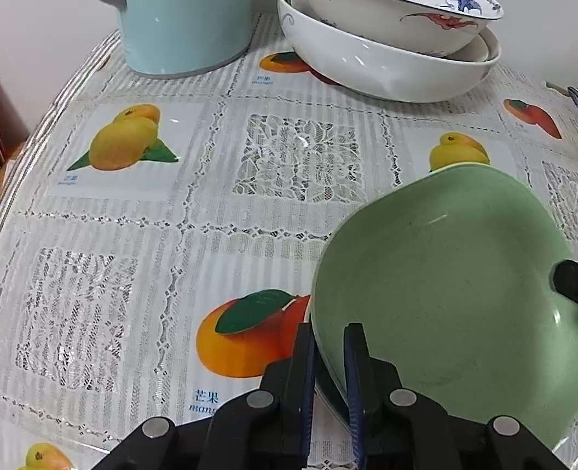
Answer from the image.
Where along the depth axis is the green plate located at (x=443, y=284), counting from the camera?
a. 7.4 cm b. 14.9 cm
b. 14.9 cm
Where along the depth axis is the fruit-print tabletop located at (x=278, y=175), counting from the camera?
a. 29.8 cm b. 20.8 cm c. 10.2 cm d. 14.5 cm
b. 20.8 cm
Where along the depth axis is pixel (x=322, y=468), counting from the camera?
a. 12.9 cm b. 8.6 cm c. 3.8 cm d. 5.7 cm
a. 12.9 cm
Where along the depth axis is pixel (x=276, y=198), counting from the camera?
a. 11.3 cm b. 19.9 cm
b. 19.9 cm
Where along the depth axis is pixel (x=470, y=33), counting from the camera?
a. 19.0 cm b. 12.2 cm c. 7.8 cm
a. 19.0 cm
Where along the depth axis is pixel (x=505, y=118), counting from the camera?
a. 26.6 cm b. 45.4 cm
a. 26.6 cm
